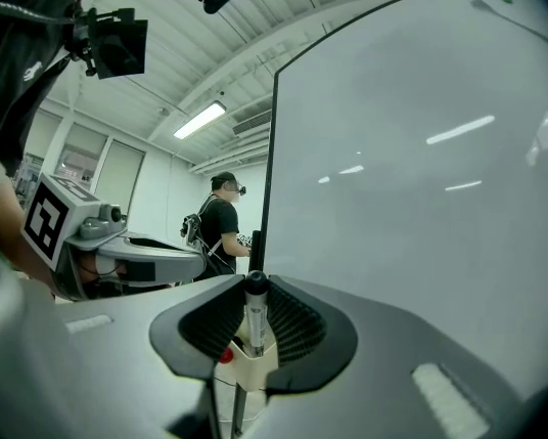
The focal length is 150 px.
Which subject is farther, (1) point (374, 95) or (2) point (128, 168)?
(2) point (128, 168)

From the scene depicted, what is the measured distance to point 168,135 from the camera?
2.477 metres

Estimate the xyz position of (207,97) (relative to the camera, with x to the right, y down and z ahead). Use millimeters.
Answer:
(-926, -1725, 1656)

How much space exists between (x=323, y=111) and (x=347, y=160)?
0.138 meters

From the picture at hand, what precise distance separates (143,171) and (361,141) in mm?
4068

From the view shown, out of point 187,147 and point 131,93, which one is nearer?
point 131,93

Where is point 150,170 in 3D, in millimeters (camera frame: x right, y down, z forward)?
(-2877, -1096, 2814)

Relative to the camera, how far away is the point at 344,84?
246 millimetres

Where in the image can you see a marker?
(255, 318)

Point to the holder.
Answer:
[253, 369]

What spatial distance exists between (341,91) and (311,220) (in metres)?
0.280

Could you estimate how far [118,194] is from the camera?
89.95 inches

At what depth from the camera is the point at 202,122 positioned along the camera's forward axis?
5.918 ft

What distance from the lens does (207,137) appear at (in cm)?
262.8

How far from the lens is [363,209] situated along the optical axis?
223mm

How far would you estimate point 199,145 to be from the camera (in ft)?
9.609

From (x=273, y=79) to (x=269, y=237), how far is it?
197.7cm

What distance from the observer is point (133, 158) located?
246.8cm

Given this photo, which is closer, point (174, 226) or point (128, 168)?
point (128, 168)
